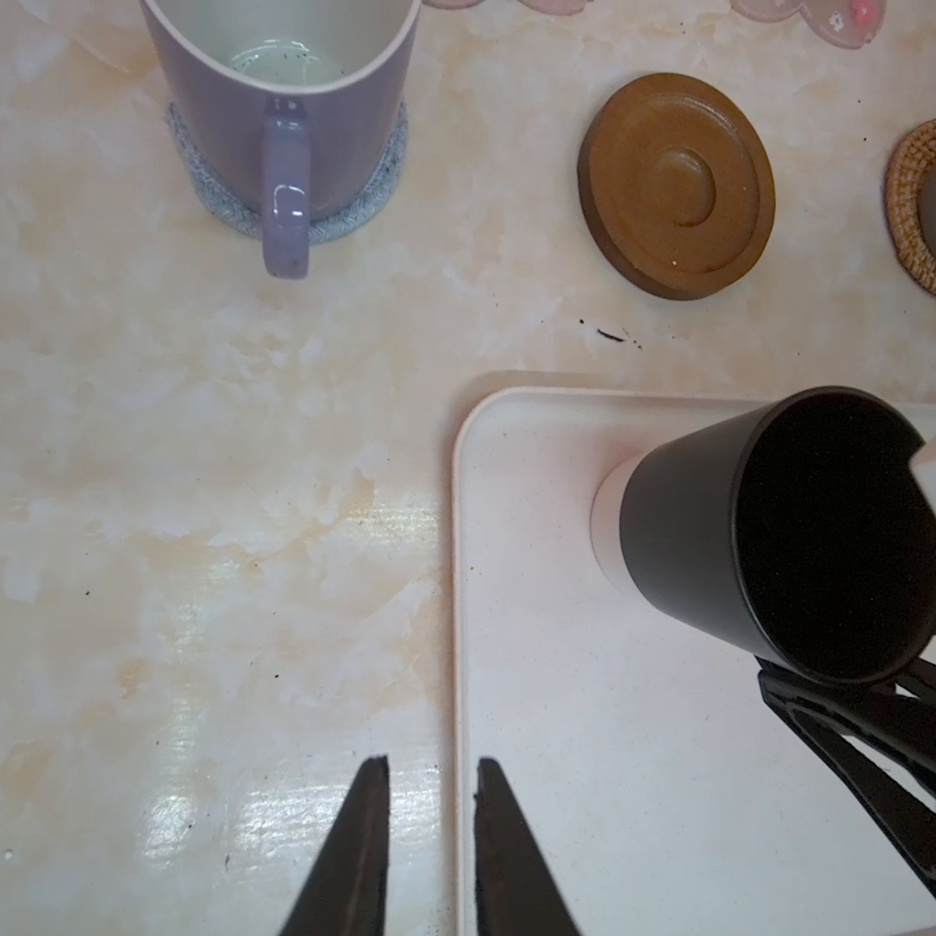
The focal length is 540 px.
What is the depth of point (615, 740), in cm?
25.9
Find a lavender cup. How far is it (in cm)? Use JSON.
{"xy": [261, 89], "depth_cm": 16.1}
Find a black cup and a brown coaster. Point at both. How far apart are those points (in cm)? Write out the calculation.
Black cup: at (719, 546), depth: about 16.9 cm
Brown coaster: at (676, 183), depth: about 28.4 cm
Gap in the image plane: about 16.8 cm
Depth gap = 28.4 - 16.9 = 11.5 cm
Total distance = sqrt(gap in the image plane^2 + depth gap^2) = sqrt(16.8^2 + 11.5^2) = 20.4 cm
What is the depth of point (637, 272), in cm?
27.3
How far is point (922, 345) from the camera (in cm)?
32.1
